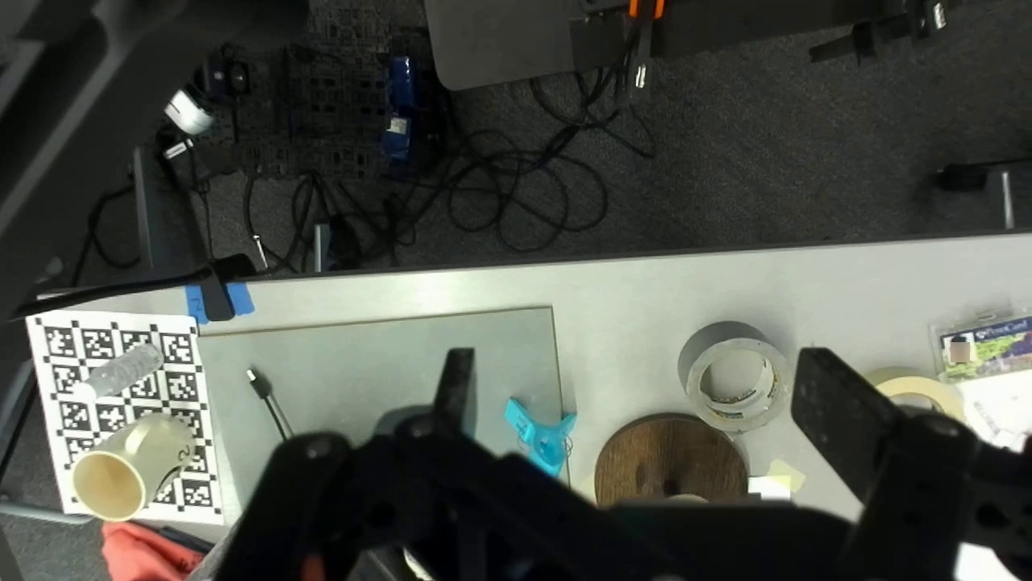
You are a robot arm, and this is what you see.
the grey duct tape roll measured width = 10.1 cm
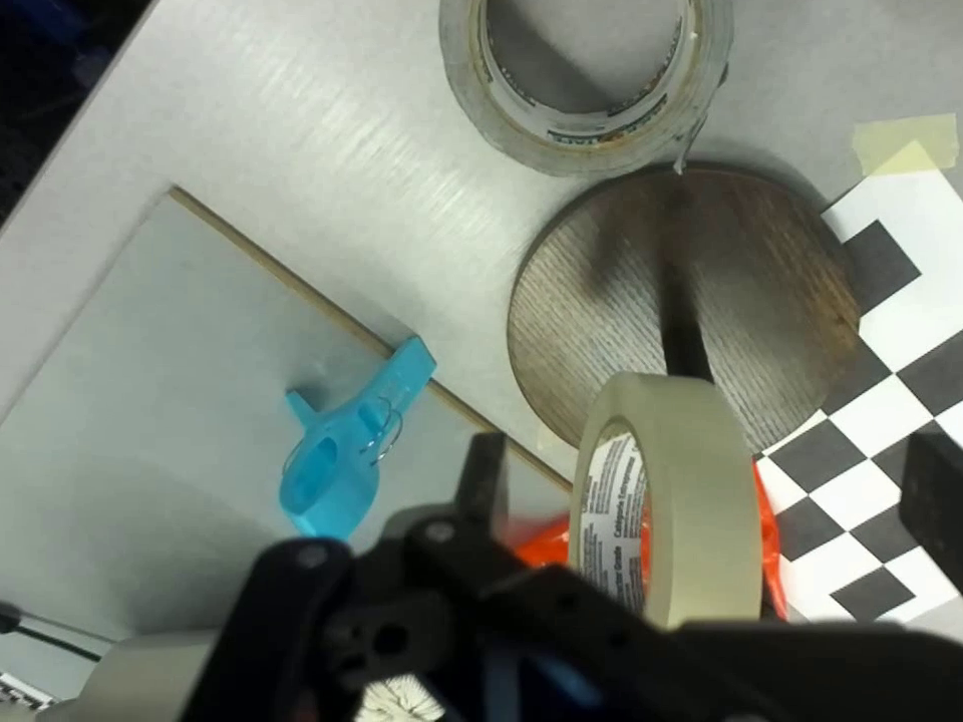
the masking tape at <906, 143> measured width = 2.3 cm
